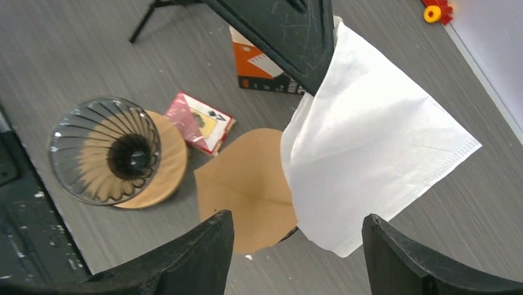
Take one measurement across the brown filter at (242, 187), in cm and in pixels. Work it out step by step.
Actual size ≈ 9.5 cm
Edges: (235, 141), (254, 252)
Size in pixels = √((254 − 235)² + (252 − 141)²) = 113 px
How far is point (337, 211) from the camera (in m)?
0.193
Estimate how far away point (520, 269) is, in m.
0.530
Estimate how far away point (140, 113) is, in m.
0.319
